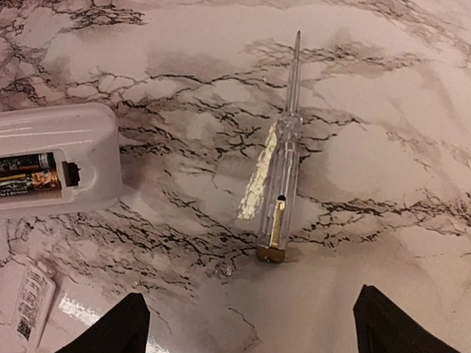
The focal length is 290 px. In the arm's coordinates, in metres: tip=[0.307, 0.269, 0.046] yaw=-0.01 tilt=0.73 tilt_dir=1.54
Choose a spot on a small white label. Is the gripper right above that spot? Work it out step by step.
Small white label: pixel (36, 292)
Where the gripper would land: (250, 290)
Offset right in the image: about -0.125 m
Offset up in the image: about -0.014 m
Image right, in the arm's axes = (cos(yaw), sin(yaw)) = (cos(-0.01), sin(-0.01)) = (1.000, -0.010)
Image up, in the arm's axes = (-sin(yaw), cos(yaw)) = (0.010, 1.000)
Move = offset right * image right + offset up * image up = -0.125 * (1.000, -0.010) + (-0.014) * (0.010, 1.000) = (-0.125, -0.013) m
Target = tip + move = (0.307, 0.269) + (-0.125, -0.013) = (0.182, 0.256) m
Distance to move = sqrt((-0.125)^2 + (-0.013)^2) = 0.126 m
Lined up (within 0.02 m)? 0.126 >= 0.02, so no
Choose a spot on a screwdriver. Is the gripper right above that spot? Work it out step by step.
Screwdriver: pixel (279, 195)
Where the gripper would land: (250, 290)
Offset right in the image: about 0.015 m
Offset up in the image: about 0.047 m
Image right, in the arm's axes = (cos(yaw), sin(yaw)) = (cos(-0.01), sin(-0.01)) = (1.000, -0.010)
Image up, in the arm's axes = (-sin(yaw), cos(yaw)) = (0.010, 1.000)
Move = offset right * image right + offset up * image up = 0.015 * (1.000, -0.010) + 0.047 * (0.010, 1.000) = (0.015, 0.047) m
Target = tip + move = (0.307, 0.269) + (0.015, 0.047) = (0.322, 0.316) m
Distance to move = sqrt(0.015^2 + 0.047^2) = 0.049 m
Lined up (within 0.02 m)? 0.049 >= 0.02, so no
